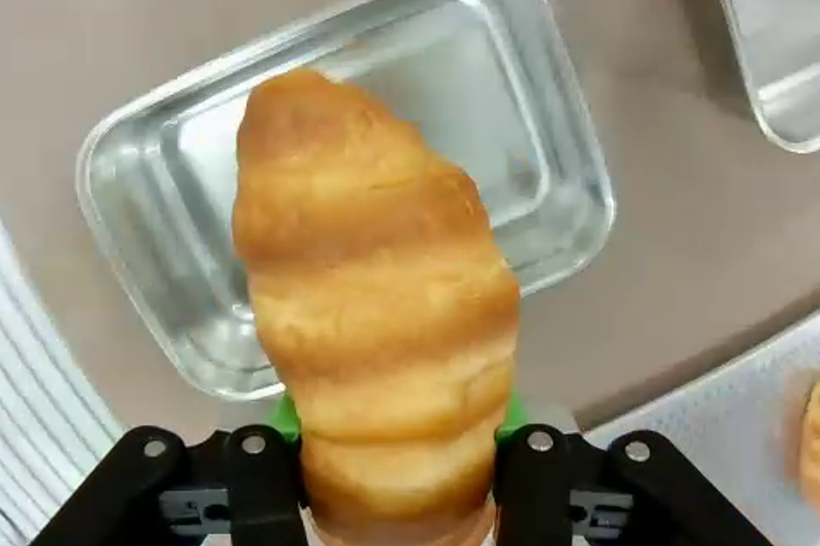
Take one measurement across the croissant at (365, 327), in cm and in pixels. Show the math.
Physical span ≈ 4.6 cm
Endpoints: (269, 356), (515, 283)
Span in pixels = √((515 − 269)² + (356 − 283)²) = 257 px
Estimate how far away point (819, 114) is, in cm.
24.1
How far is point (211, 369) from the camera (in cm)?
24.5
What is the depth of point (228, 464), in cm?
9.9
